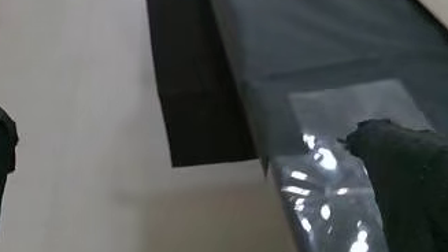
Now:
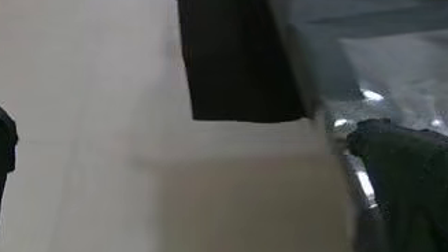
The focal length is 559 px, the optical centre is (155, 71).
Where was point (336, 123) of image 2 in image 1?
[285, 177]
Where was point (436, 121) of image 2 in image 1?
hidden
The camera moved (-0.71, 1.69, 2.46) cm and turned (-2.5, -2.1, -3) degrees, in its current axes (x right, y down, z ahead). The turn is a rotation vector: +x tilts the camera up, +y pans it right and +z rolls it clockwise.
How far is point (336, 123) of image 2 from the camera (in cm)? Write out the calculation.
In image 1: (285, 177)
Lens distortion: small
With the camera's turn undone = (285, 177) rotated by (2.5, 2.1, 3) degrees = (301, 160)
Disparity in y = 160 - 123 = 37 px
Pixels from centre = 160 - 71 = 89 px
Depth = (focal length * move down - pixels from centre * move ahead) / disparity = (559 * 1.69 - 89 * 2.46) / 37 = (944.71 - 218.94) / 37 = 725.77 / 37 = 19.6 cm
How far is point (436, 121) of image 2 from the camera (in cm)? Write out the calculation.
In image 1: hidden, so can't triangulate
Depth ~ 17.9 cm
